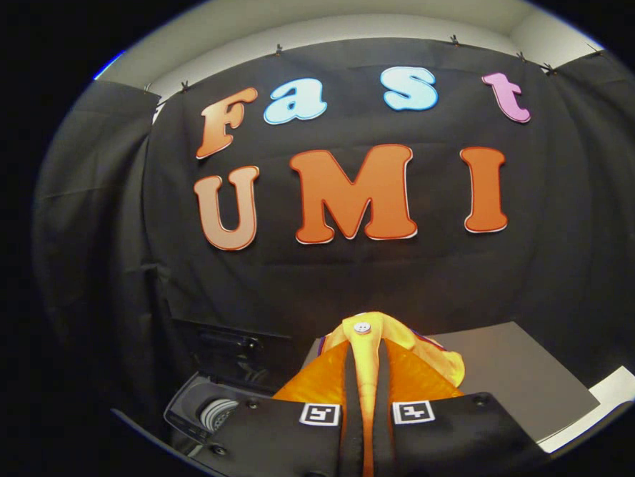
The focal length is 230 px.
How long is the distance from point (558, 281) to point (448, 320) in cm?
48.1

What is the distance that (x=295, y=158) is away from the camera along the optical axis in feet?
2.293

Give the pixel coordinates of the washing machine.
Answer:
[208, 410]

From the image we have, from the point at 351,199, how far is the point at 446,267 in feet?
1.198

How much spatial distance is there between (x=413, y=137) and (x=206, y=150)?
0.777 meters

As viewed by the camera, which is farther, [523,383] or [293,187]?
[293,187]

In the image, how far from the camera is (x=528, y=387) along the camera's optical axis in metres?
0.141

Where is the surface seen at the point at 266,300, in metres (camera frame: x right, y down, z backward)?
(-0.192, 0.253, -0.815)

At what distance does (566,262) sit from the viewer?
47.3 centimetres

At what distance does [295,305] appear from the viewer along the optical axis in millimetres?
782

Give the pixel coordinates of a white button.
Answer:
[363,327]

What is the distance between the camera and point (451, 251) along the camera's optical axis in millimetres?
606

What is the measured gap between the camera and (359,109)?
0.645 metres

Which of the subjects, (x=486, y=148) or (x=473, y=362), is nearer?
(x=473, y=362)

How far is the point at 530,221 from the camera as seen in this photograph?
0.517 metres

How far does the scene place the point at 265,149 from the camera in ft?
2.412

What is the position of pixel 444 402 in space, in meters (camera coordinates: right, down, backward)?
(0.038, 0.063, -0.050)

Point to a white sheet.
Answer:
(608,401)

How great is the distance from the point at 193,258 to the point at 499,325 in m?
1.057

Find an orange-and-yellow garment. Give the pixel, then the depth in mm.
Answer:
[405,362], 92 mm

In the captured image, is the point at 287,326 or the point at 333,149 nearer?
the point at 333,149
